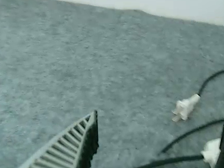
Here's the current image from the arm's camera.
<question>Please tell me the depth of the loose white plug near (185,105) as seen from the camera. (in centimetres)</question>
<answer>28.3</answer>
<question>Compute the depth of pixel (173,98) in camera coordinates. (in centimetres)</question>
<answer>31.7</answer>
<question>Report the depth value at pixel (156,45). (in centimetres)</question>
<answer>38.9</answer>
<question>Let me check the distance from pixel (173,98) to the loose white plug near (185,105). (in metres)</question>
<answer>0.035</answer>
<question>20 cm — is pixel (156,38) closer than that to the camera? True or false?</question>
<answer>False</answer>
